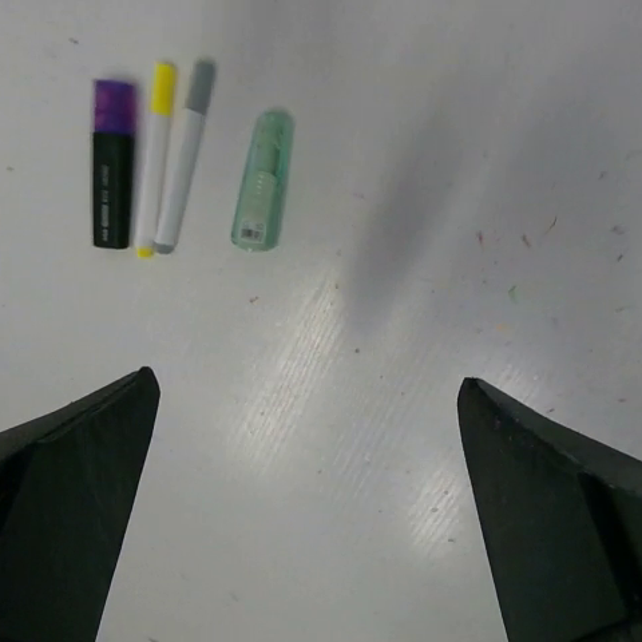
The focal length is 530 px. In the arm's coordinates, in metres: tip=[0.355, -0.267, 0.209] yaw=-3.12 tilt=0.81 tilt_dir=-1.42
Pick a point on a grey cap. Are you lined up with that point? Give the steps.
Grey cap: pixel (203, 72)
Where the gripper would land if it went straight down: (362, 328)
Error right in the image ≈ -0.101 m
Error up in the image ≈ 0.160 m
Image right, in the arm's axes = (cos(yaw), sin(yaw)) = (cos(-3.12), sin(-3.12)) = (-1.000, -0.022)
Image up, in the arm's axes = (-sin(yaw), cos(yaw)) = (0.022, -1.000)
Move = error right × image right + error up × image up = -0.101 × (-1.000, -0.022) + 0.160 × (0.022, -1.000) = (0.105, -0.158) m
Target = tip + move = (0.355, -0.267) + (0.105, -0.158) = (0.460, -0.425) m
Distance to move = √(0.105² + (-0.158)²) = 0.190 m
Lined up (within 0.02 m)? 0.190 ≥ 0.02, so no
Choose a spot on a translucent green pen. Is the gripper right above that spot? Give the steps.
Translucent green pen: pixel (257, 221)
Where the gripper would land if it went straight down: (362, 328)
Error right in the image ≈ -0.069 m
Error up in the image ≈ 0.068 m
Image right, in the arm's axes = (cos(yaw), sin(yaw)) = (cos(-3.12), sin(-3.12)) = (-1.000, -0.022)
Image up, in the arm's axes = (-sin(yaw), cos(yaw)) = (0.022, -1.000)
Move = error right × image right + error up × image up = -0.069 × (-1.000, -0.022) + 0.068 × (0.022, -1.000) = (0.070, -0.066) m
Target = tip + move = (0.355, -0.267) + (0.070, -0.066) = (0.425, -0.333) m
Distance to move = √(0.070² + (-0.066)²) = 0.096 m
Lined up (within 0.02 m)? 0.096 ≥ 0.02, so no
